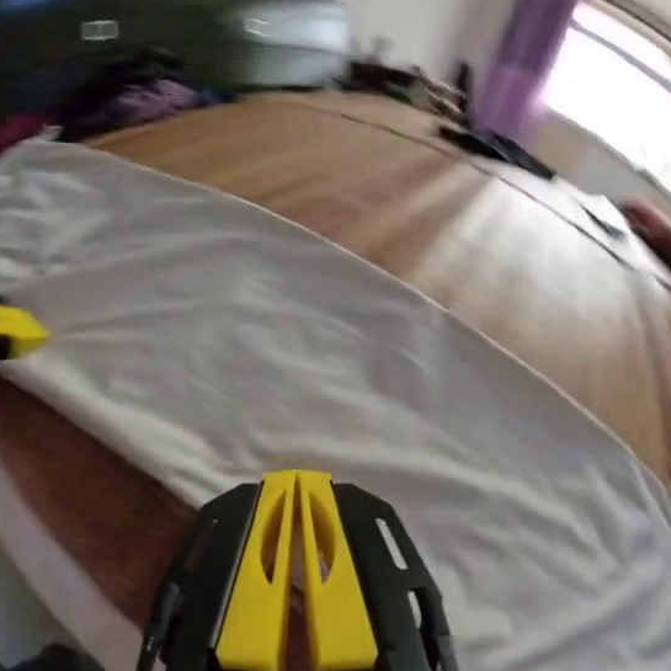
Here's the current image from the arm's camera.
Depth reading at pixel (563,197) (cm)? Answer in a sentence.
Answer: It's about 124.5 centimetres away.
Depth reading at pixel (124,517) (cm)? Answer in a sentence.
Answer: It's about 19.0 centimetres away.
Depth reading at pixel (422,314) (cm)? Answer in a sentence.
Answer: It's about 38.0 centimetres away.
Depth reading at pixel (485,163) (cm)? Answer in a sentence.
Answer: It's about 117.2 centimetres away.
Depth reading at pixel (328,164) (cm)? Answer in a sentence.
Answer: It's about 75.4 centimetres away.
